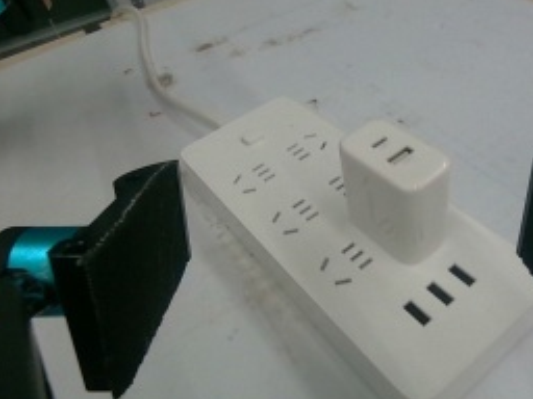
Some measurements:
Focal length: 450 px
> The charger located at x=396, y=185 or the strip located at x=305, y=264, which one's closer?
charger
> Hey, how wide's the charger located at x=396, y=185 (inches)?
2
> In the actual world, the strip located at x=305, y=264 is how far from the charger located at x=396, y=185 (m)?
0.06
